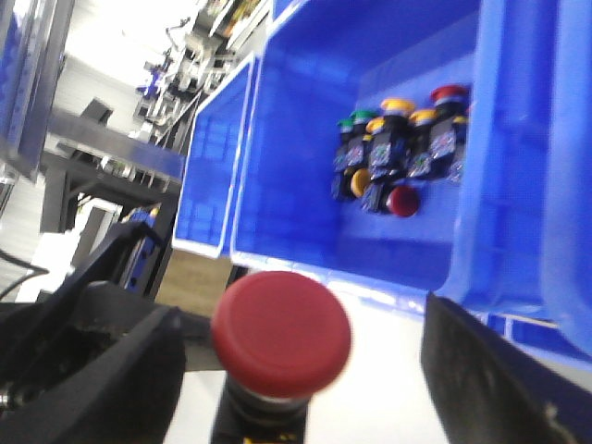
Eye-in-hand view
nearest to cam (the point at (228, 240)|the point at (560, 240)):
the point at (560, 240)
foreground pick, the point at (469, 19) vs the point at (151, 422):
the point at (151, 422)
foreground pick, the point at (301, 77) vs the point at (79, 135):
the point at (301, 77)
